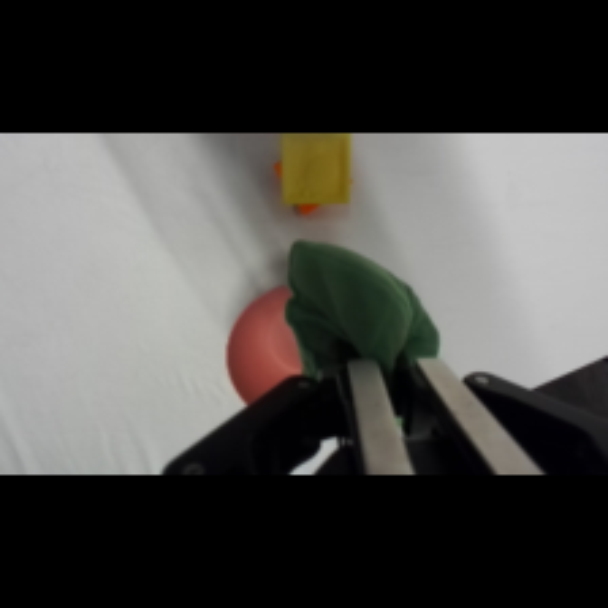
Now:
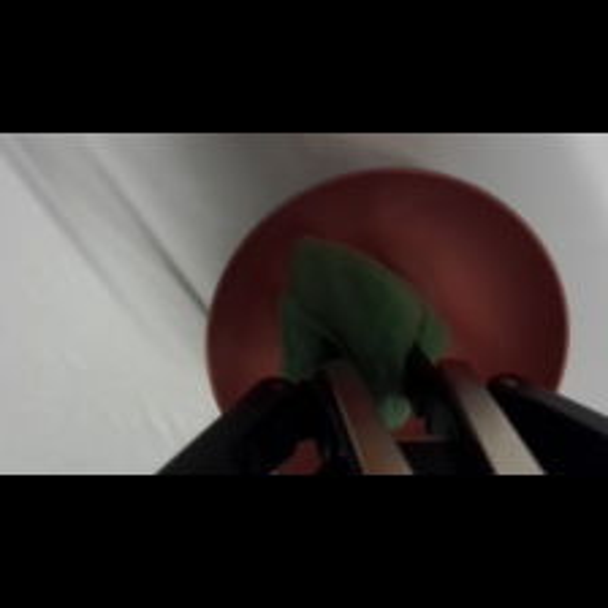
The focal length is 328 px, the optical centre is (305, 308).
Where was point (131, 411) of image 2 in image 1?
[171, 376]
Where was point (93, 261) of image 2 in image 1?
[161, 295]
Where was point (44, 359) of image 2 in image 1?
[125, 344]
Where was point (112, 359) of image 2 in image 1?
[164, 347]
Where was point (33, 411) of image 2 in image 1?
[114, 372]
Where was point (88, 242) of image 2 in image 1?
[159, 286]
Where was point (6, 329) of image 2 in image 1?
[106, 327]
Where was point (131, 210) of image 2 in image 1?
[185, 272]
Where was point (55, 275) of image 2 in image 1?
[138, 300]
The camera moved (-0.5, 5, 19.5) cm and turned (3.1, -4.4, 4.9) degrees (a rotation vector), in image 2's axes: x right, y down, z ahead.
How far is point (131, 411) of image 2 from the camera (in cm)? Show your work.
Same point in image 1: (171, 376)
Lens distortion: small
Corrected for the turn = (171, 376) rotated by (-3.1, 4.4, -4.9) degrees = (205, 403)
Shift in x = 205 - 131 = 74 px
Pixels from centre = 205 - 305 = -100 px
Depth = (focal length × move right - pixels from centre × move ahead) / shift = (328 × (-0.5) - (-100) × 19.5) / 74 = (-164 - (-1950)) / 74 = 1786 / 74 = 24.1 cm
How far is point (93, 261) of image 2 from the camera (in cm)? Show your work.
Same point in image 1: (161, 295)
Lens distortion: small
Corrected for the turn = (161, 295) rotated by (-3.1, 4.4, -4.9) degrees = (190, 324)
Shift in x = 190 - 93 = 97 px
Pixels from centre = 190 - 305 = -115 px
Depth = (focal length × move right - pixels from centre × move ahead) / shift = (328 × (-0.5) - (-115) × 19.5) / 97 = (-164 - (-2242.5)) / 97 = 2078.5 / 97 = 21.4 cm
